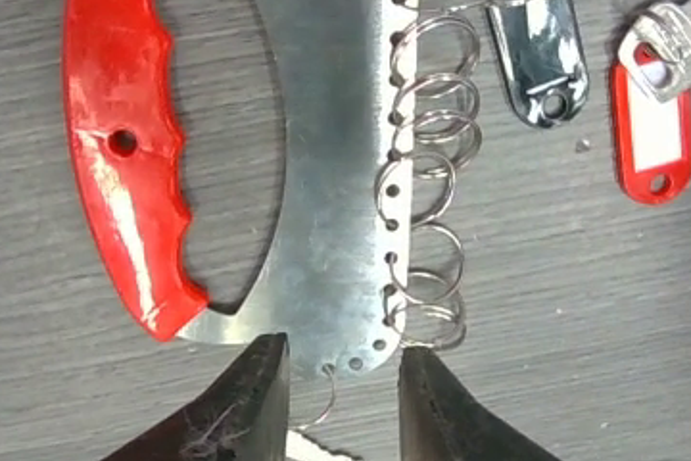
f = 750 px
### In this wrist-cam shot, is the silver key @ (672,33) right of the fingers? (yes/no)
yes

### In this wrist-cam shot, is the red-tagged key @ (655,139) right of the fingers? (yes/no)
yes

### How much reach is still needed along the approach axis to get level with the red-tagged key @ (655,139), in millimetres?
Roughly 78mm ahead of the tips.

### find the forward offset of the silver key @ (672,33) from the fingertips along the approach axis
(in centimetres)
I'd say 9.0cm.

